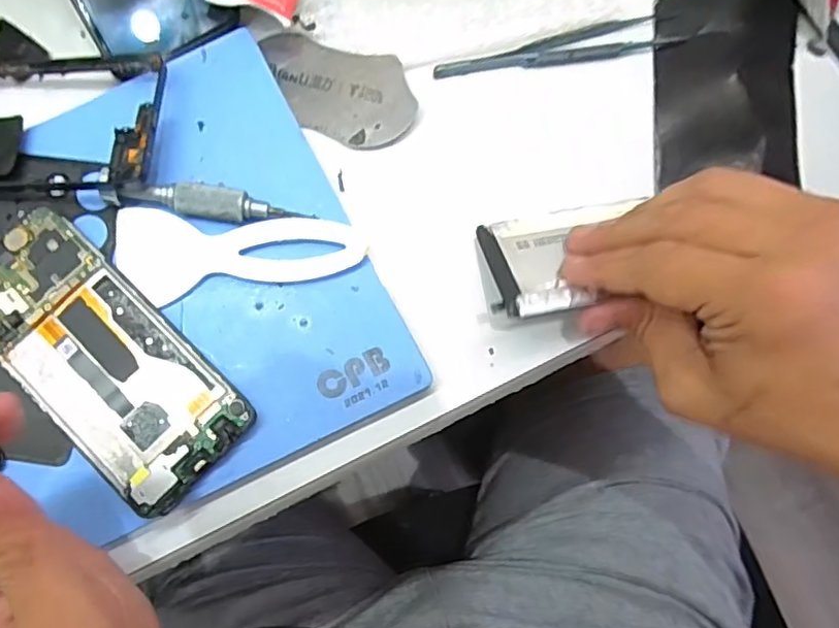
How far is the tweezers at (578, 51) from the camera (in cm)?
32.4
